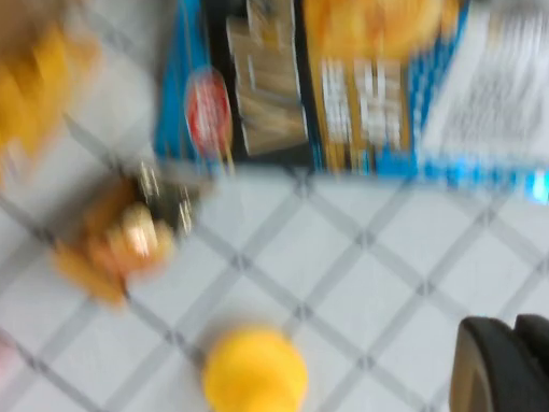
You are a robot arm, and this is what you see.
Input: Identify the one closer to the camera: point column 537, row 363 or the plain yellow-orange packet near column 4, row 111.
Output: Point column 537, row 363.
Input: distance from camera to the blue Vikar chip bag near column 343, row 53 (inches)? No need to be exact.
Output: Roughly 12 in.
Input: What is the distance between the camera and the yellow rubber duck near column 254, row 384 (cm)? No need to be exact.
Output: Roughly 30 cm.
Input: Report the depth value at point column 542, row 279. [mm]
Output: Roughly 355 mm.
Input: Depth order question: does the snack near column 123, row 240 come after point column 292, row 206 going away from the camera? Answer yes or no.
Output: No.
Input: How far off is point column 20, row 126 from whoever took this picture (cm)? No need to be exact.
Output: Roughly 29 cm.
